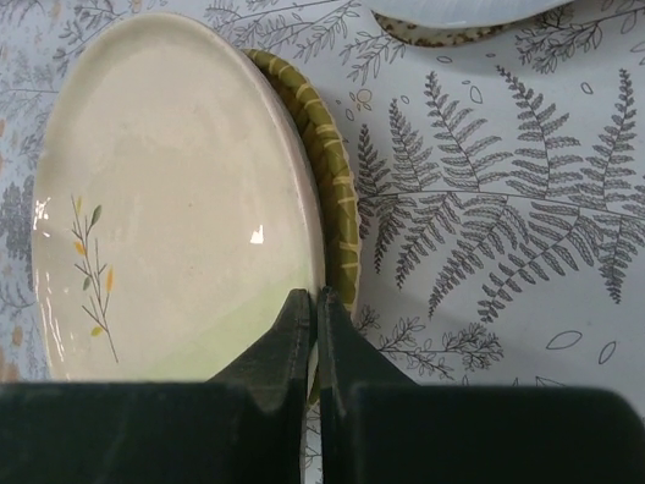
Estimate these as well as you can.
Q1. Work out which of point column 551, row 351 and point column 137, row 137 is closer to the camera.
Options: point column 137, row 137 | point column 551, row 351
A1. point column 551, row 351

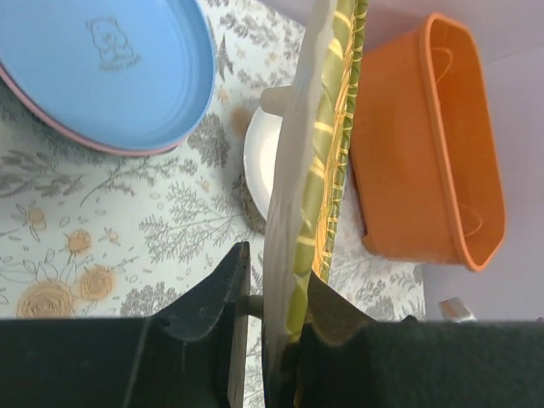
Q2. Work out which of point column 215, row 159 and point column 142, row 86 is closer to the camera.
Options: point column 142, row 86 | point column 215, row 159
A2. point column 142, row 86

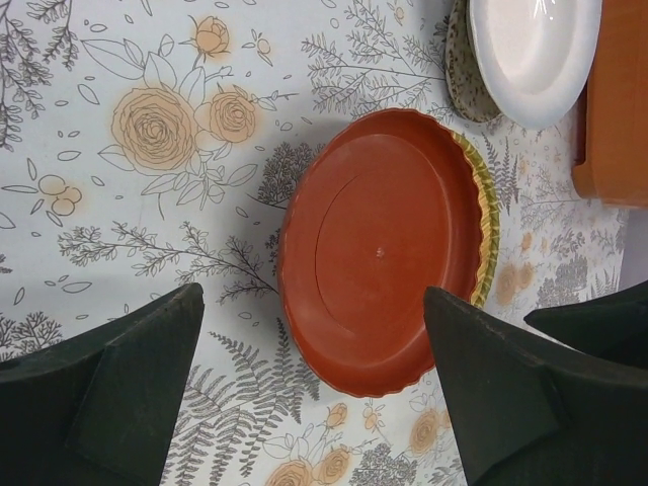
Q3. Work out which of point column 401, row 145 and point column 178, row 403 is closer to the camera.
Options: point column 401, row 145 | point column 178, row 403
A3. point column 178, row 403

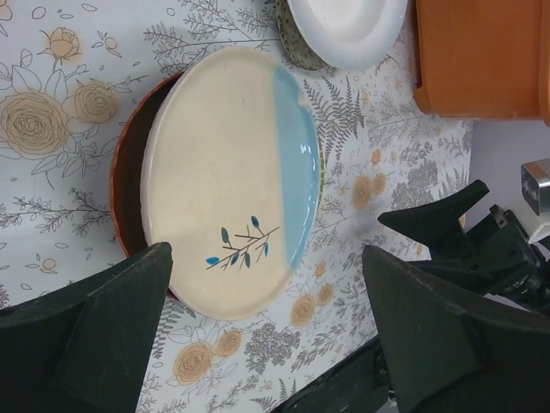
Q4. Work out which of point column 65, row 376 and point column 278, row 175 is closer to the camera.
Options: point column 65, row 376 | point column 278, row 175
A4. point column 65, row 376

